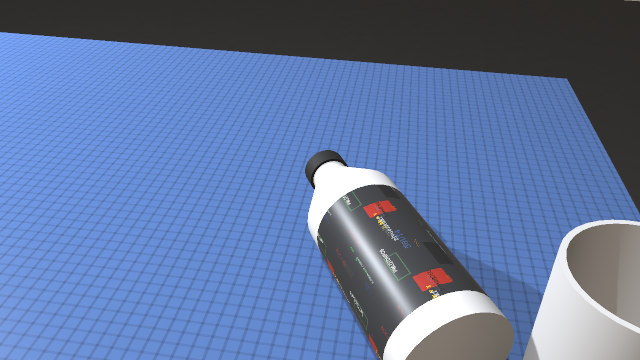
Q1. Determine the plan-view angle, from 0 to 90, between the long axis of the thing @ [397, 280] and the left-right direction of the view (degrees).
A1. 70°

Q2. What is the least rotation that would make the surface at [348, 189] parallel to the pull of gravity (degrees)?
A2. 68°

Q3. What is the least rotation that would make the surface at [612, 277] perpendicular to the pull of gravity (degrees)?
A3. 90°

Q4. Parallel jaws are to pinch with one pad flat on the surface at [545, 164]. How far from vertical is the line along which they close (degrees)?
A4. 0°

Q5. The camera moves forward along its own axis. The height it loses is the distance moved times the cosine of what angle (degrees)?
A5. 57°

